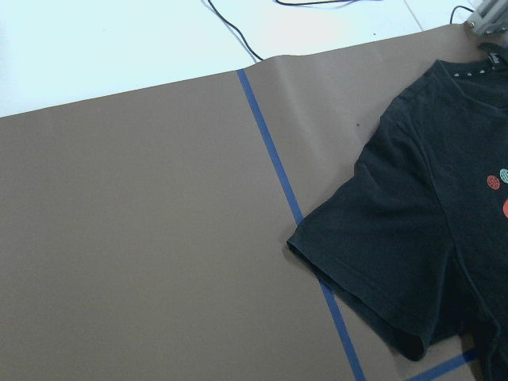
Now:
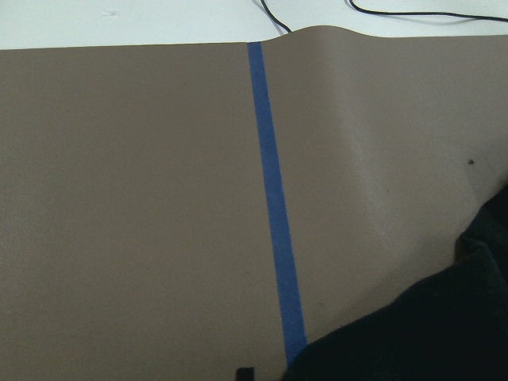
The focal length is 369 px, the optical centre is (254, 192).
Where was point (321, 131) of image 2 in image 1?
[288, 121]
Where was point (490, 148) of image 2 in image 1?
[367, 116]
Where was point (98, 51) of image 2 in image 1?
[154, 90]
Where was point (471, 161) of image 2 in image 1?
[358, 126]
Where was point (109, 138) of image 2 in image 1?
[186, 144]
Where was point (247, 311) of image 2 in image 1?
[278, 211]
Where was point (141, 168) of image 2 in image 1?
[209, 157]
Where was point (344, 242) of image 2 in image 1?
[310, 175]
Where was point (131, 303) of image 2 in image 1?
[230, 218]
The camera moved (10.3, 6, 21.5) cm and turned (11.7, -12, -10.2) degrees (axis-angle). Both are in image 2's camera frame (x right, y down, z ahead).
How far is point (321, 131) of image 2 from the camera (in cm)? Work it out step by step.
Same point in image 1: (288, 121)
Lens distortion: small
Corrected for the turn = (288, 121) rotated by (-11.7, 12, 10.2) degrees = (373, 210)
Shift in y = 210 - 131 = 79 px
Pixels from centre = 210 - 192 = 18 px
Depth = (focal length × move down - pixels from centre × move ahead) / shift = (369 × 6 - 18 × 21.5) / 79 = (2214 - 387) / 79 = 1827 / 79 = 23.1 cm
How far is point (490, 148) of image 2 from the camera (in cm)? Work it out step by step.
Same point in image 1: (367, 116)
Lens distortion: small
Corrected for the turn = (367, 116) rotated by (-11.7, 12, 10.2) degrees = (462, 219)
Shift in y = 219 - 148 = 71 px
Pixels from centre = 219 - 192 = 27 px
Depth = (focal length × move down - pixels from centre × move ahead) / shift = (369 × 6 - 27 × 21.5) / 71 = (2214 - 580.5) / 71 = 1633.5 / 71 = 23.0 cm
